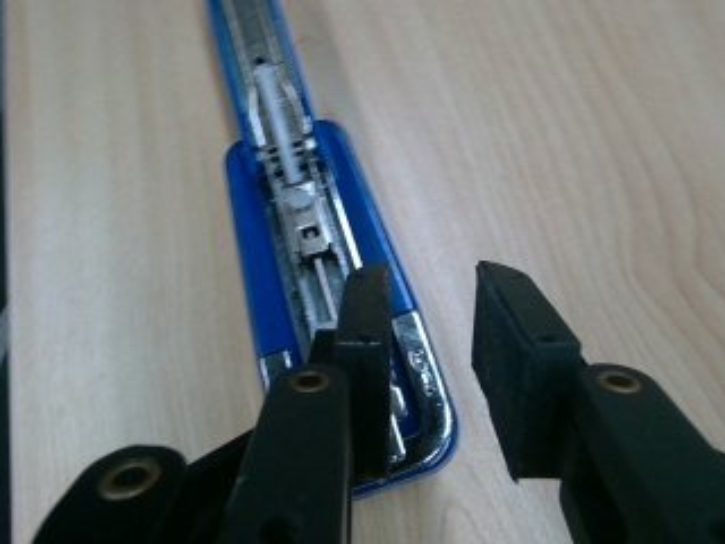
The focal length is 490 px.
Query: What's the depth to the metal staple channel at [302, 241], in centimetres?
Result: About 15.3cm.
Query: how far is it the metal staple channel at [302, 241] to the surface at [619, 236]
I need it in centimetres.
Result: About 12.2cm.
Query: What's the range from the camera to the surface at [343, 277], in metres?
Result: About 0.151m.
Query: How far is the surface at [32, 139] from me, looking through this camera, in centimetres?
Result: About 20.6cm.
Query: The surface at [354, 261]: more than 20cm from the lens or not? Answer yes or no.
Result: No.
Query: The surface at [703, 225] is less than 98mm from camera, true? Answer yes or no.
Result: No.
